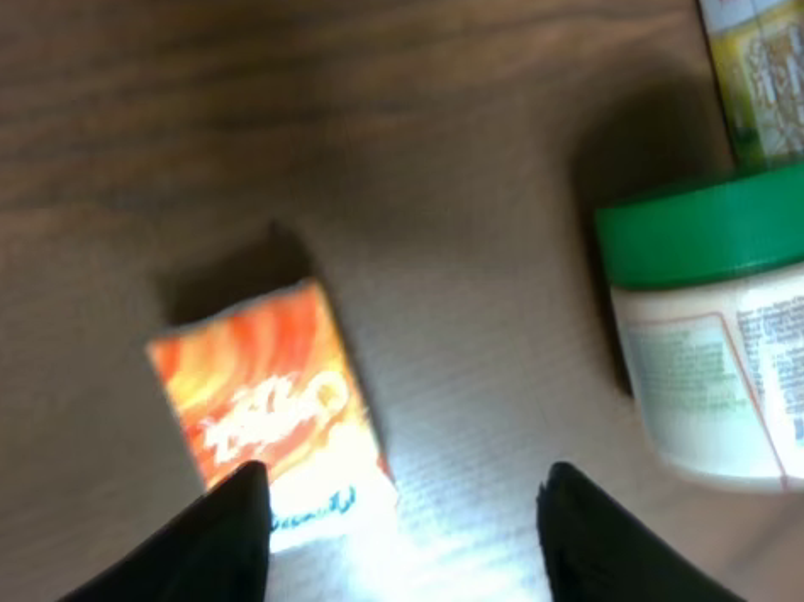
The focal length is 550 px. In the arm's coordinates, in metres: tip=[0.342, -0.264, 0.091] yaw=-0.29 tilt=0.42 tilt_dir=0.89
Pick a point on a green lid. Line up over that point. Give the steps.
Green lid: at (731, 228)
Where the gripper would land: (358, 395)
Gap right in the image ≈ 0.089 m
Gap up in the image ≈ 0.049 m
Image right, in the arm's axes = (cos(yaw), sin(yaw)) = (cos(-0.29), sin(-0.29)) = (0.958, -0.286)
Image up, in the arm's axes = (-sin(yaw), cos(yaw)) = (0.286, 0.958)
Move = gap right × image right + gap up × image up = 0.089 × (0.958, -0.286) + 0.049 × (0.286, 0.958) = (0.099, 0.021) m
Target = tip + move = (0.342, -0.264) + (0.099, 0.021) = (0.441, -0.243) m
Length of the move = √(0.099² + 0.021²) = 0.101 m
Already lined up (within 0.02 m)? 0.101 ≥ 0.02, so no
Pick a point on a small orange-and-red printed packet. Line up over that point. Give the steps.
Small orange-and-red printed packet: at (270, 414)
Where the gripper would land: (358, 395)
Gap right in the image ≈ -0.026 m
Gap up in the image ≈ -0.005 m
Image right, in the arm's axes = (cos(yaw), sin(yaw)) = (cos(-0.29), sin(-0.29)) = (0.958, -0.286)
Image up, in the arm's axes = (-sin(yaw), cos(yaw)) = (0.286, 0.958)
Move = gap right × image right + gap up × image up = -0.026 × (0.958, -0.286) + (-0.005) × (0.286, 0.958) = (-0.026, 0.003) m
Target = tip + move = (0.342, -0.264) + (-0.026, 0.003) = (0.316, -0.261) m
Length of the move = √((-0.026)² + 0.003²) = 0.026 m
Already lined up (within 0.02 m)? 0.026 ≥ 0.02, so no
